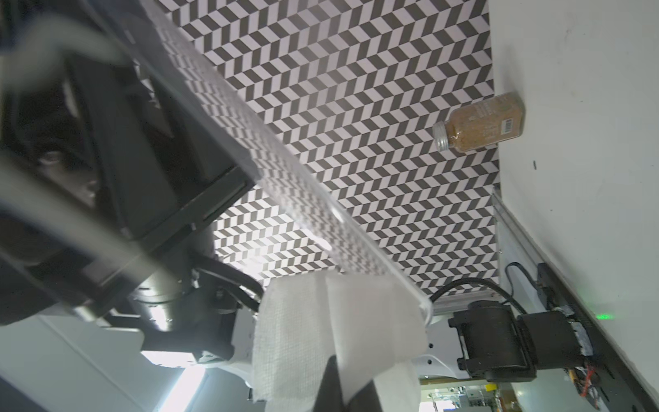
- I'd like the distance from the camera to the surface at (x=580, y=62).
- 23.9 cm
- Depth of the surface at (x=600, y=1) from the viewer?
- 20.2 cm
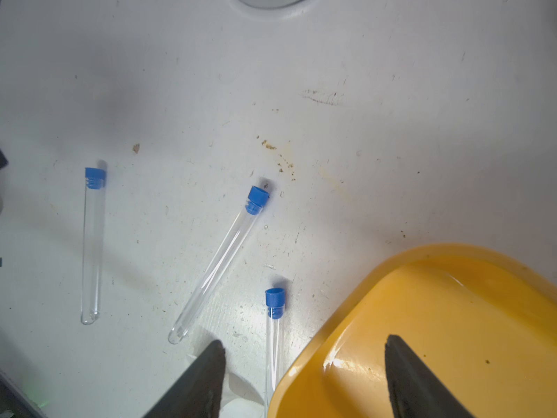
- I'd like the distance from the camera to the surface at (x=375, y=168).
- 17.5 cm
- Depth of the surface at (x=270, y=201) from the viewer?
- 20.3 cm
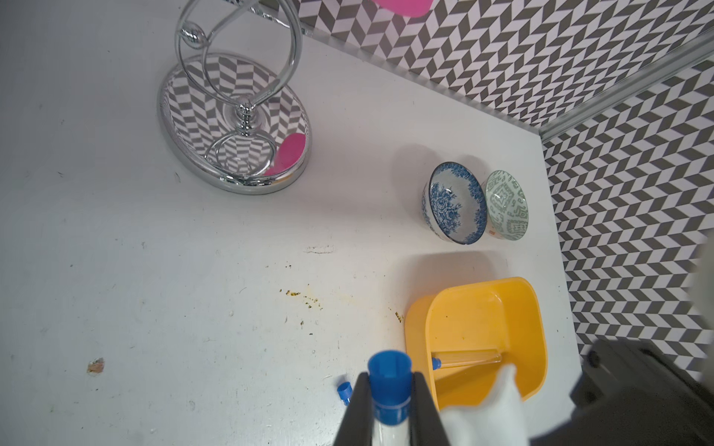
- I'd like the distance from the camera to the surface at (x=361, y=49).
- 40.9 cm
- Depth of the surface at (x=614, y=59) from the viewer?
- 49.0 cm
